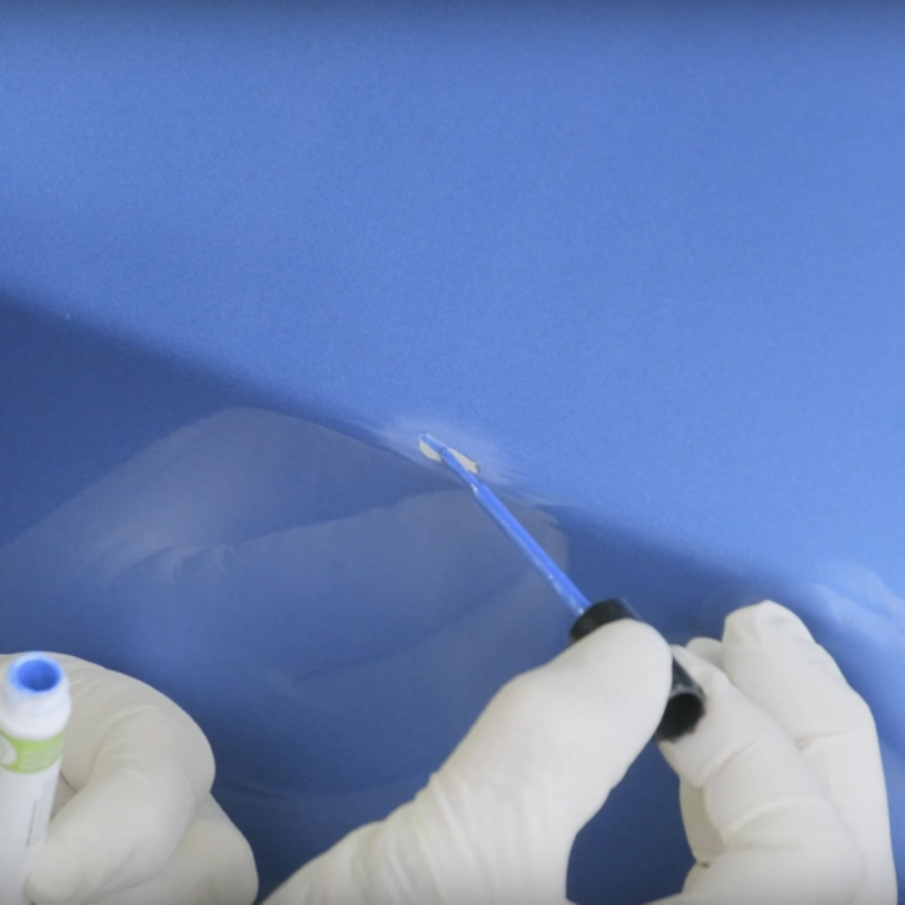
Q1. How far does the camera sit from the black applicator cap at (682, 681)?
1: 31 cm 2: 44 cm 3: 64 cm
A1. 1

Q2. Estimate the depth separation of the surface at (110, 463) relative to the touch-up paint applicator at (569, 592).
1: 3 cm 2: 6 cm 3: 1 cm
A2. 2

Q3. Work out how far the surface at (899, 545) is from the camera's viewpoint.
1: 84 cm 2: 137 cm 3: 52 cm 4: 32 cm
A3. 4

